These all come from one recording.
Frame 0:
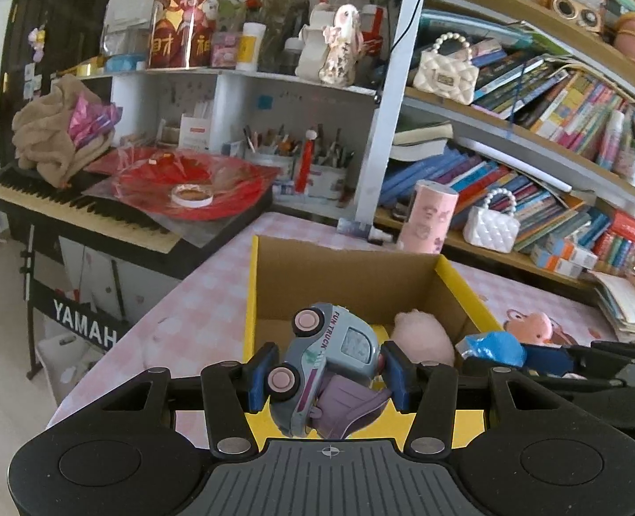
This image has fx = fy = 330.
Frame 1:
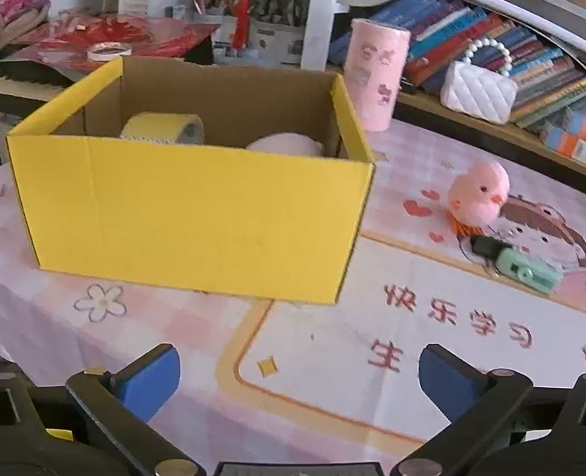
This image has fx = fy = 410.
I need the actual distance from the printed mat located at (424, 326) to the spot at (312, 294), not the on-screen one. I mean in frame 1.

about 3.6 in

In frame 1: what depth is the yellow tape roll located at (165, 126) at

about 10.9 in

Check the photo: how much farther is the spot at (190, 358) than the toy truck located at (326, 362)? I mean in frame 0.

about 8.3 in

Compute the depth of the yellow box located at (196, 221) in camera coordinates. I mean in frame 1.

about 10.2 in

